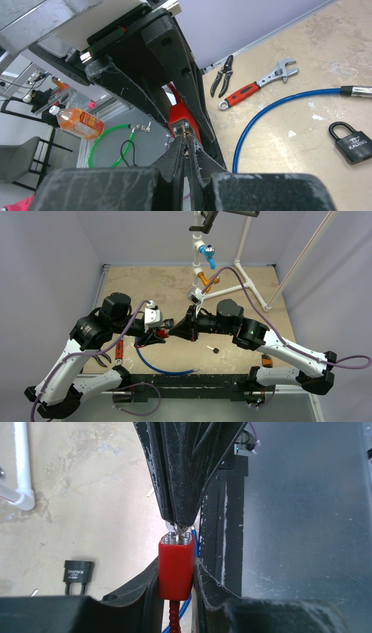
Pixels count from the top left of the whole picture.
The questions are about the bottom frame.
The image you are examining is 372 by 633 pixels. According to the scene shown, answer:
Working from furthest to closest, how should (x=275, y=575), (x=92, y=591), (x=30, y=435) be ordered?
(x=30, y=435) → (x=275, y=575) → (x=92, y=591)

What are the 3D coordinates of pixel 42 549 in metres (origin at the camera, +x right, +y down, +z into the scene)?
(-0.346, 0.048, 0.440)

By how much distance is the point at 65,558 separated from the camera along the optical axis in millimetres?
439

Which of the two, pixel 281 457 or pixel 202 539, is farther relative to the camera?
pixel 281 457

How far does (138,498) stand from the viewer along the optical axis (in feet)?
1.616

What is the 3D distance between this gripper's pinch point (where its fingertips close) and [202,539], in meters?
0.331

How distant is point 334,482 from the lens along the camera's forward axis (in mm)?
549

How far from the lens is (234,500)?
1.665 feet

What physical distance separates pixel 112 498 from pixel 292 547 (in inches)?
19.13

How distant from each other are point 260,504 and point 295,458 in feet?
0.636

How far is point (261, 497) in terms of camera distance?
51.7 centimetres

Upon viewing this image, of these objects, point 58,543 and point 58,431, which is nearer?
point 58,543

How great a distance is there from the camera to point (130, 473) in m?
0.509

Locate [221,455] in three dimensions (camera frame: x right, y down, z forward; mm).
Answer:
(17, -38, 98)

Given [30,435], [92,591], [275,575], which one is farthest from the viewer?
[30,435]

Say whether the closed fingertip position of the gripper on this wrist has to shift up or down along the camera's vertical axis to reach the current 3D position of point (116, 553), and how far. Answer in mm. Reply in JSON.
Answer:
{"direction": "down", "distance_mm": 33}

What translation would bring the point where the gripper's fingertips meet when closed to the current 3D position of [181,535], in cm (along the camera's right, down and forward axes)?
(0.4, -2.1, -4.4)

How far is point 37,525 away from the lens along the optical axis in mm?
453

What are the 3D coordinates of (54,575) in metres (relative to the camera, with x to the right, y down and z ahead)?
(-0.309, 0.106, 0.428)

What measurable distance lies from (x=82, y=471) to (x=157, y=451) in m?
0.507

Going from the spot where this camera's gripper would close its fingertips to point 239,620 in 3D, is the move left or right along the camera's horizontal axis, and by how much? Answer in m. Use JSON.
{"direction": "right", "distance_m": 0.016}

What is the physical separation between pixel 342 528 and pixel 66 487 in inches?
29.44

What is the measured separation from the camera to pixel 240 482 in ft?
1.717

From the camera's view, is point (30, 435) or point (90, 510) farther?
point (30, 435)

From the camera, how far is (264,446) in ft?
1.833

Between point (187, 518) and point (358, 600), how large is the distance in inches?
23.29

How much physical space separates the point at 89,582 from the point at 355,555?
2.226ft
